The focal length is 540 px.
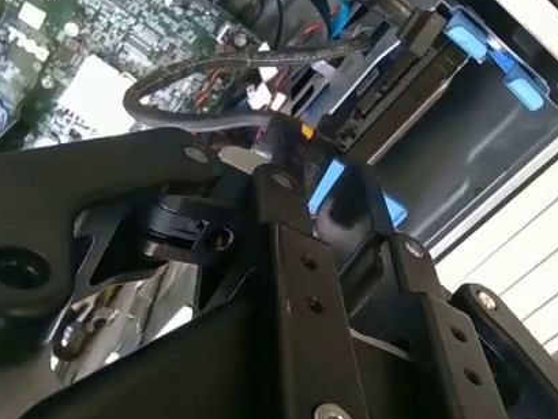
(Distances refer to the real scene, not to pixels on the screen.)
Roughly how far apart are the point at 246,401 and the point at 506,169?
178 mm

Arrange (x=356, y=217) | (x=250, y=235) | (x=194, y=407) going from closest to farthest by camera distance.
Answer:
(x=194, y=407), (x=250, y=235), (x=356, y=217)

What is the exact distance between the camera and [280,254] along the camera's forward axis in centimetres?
9.6

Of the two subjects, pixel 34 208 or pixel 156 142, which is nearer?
pixel 34 208

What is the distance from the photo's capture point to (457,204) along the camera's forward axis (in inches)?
9.27

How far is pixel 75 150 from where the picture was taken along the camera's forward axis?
101 millimetres

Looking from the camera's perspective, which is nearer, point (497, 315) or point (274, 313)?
point (274, 313)

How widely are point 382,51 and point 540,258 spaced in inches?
11.94

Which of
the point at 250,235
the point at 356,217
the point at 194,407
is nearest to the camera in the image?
the point at 194,407

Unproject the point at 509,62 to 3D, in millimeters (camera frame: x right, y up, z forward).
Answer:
(89, 57, 203)

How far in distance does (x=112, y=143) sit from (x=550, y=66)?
16.4 centimetres

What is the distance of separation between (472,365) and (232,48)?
0.280m

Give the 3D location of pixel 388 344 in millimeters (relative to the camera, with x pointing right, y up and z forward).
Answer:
(20, -25, 99)

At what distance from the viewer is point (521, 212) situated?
0.412m

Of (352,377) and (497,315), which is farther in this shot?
(497,315)

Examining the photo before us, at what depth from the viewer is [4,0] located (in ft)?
1.061

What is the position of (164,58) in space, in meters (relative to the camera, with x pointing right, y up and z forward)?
(-0.072, 0.095, 0.338)

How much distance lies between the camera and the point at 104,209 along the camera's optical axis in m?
0.099

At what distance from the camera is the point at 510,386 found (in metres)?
0.108

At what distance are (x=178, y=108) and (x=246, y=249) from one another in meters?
0.267

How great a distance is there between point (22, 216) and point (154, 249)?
0.036m

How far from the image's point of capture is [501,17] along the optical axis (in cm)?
18.7

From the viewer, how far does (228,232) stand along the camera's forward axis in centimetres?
11.8
